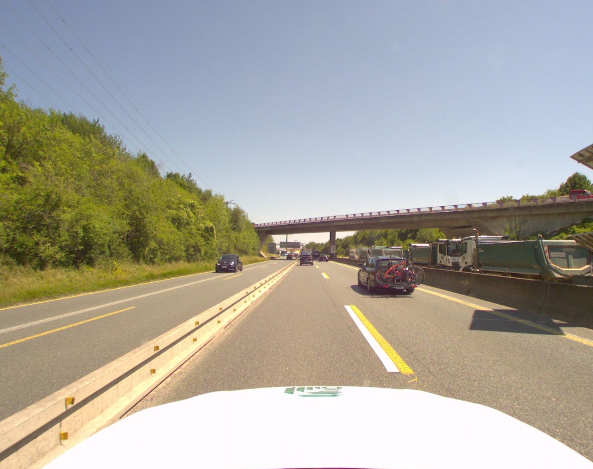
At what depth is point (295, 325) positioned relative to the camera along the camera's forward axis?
744 cm

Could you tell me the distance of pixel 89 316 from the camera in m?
9.22

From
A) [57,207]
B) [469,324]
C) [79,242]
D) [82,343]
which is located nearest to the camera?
[82,343]

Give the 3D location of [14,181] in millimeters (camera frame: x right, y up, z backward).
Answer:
(-15707, 2911, -20671)

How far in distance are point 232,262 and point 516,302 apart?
983 inches

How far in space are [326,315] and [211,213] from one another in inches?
1968

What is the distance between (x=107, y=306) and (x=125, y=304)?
0.63 m

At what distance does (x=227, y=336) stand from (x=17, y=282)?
13.5 meters

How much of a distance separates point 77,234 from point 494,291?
19721 millimetres

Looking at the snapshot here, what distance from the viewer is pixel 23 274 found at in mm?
16535

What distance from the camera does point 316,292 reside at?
45.6 feet

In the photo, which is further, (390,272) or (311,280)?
(311,280)

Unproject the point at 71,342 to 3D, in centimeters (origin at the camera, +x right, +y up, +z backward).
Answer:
(-398, -190, -639)

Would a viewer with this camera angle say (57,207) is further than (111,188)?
No

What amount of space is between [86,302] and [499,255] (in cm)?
1831

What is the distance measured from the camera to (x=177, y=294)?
14.0 meters

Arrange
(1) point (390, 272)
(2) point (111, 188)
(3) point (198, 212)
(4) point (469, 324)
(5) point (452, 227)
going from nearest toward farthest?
(4) point (469, 324) < (1) point (390, 272) < (2) point (111, 188) < (3) point (198, 212) < (5) point (452, 227)

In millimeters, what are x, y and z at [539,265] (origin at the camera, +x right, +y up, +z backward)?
(10281, -1306, -14606)

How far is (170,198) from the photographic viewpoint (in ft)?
138

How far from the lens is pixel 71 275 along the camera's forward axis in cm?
1860

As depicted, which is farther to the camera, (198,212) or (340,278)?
(198,212)

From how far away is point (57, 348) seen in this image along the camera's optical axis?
6.06 meters

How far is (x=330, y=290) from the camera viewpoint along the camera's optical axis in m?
14.5
